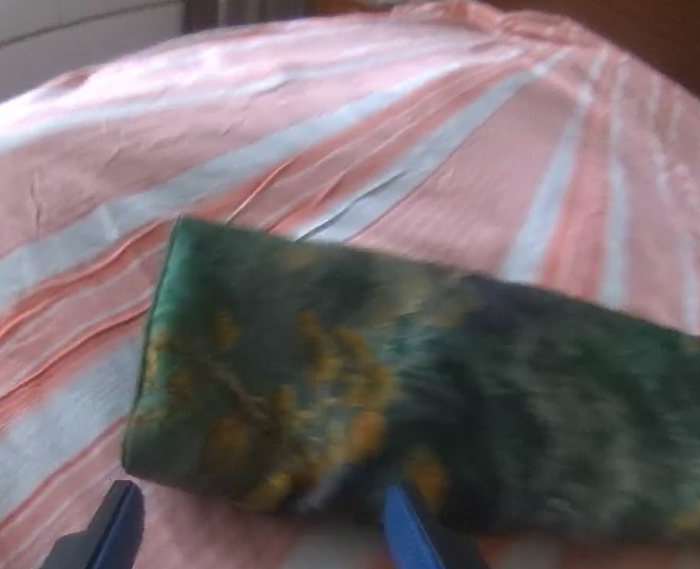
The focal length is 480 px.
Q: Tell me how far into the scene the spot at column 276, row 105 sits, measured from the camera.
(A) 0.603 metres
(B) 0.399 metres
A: (B) 0.399 metres
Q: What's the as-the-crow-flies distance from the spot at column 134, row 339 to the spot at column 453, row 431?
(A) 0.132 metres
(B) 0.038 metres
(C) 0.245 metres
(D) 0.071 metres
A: (A) 0.132 metres
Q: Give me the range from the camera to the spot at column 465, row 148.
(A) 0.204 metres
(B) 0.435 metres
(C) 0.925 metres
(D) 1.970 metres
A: (B) 0.435 metres
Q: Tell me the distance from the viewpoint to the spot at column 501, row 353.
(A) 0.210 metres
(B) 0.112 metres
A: (A) 0.210 metres
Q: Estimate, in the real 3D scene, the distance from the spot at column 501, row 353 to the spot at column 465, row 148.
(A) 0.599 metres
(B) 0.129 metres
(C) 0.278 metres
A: (C) 0.278 metres
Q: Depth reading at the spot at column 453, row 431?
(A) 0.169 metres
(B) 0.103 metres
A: (A) 0.169 metres
